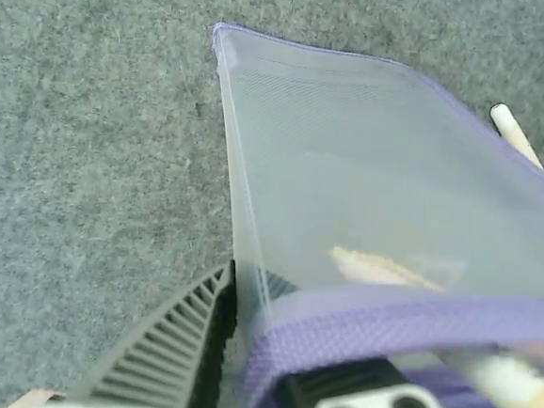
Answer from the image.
Give an estimate of the distance between the surface at (71, 304) and the pouch at (348, 177). Answer in meters. Number only.

0.174

Camera distance of the surface at (183, 401), in meters? Number only.

0.079

Roughly how far is the surface at (3, 83) from the surface at (3, 351) in the actual scene, in meters? Number only.

0.148

Which of the pouch at (348, 177) and the surface at (459, 106) is at the greater distance from the camera?

surface at (459, 106)

Based on this photo, what's the distance between the surface at (352, 354) and the surface at (402, 192), in meters? Number only.

0.172

What's the depth of the surface at (402, 192) in this frame, in meters? Number only.

0.243

Pick the nearer of the surface at (71, 304) and the surface at (352, 354).

surface at (352, 354)

